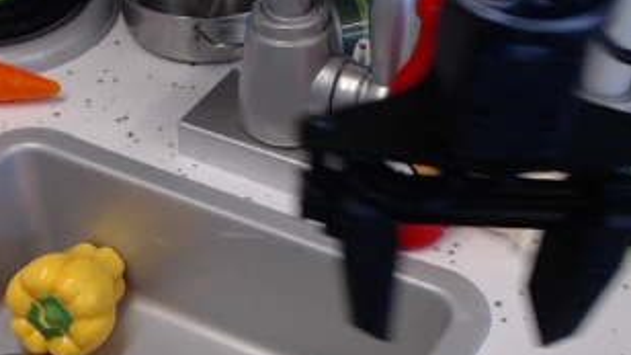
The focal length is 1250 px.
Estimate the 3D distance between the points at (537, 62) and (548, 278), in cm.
8.5
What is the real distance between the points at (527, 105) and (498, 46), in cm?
1.9
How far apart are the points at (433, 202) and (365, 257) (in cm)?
2.3
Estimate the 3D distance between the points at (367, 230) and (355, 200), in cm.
0.9
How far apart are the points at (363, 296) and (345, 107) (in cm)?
5.2
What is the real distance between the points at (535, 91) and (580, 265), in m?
0.06
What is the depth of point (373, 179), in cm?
32.0
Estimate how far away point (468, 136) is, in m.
0.30
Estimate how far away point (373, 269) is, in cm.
33.2
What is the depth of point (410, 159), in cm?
31.1
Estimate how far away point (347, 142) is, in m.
0.31
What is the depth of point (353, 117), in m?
0.32
